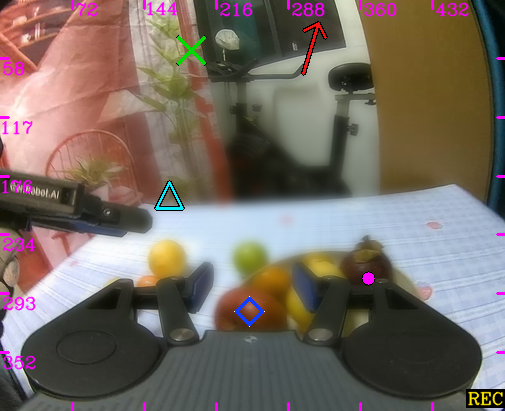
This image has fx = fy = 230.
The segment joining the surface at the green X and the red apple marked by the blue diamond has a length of 1.251 metres.
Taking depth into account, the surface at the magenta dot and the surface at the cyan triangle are 1.026 metres apart.
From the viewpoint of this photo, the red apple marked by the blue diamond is 0.164 metres away.
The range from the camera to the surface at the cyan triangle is 1.081 metres.
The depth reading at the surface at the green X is 0.989 metres.
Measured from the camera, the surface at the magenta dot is 0.190 metres away.
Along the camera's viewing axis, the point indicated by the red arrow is 1.011 metres out.
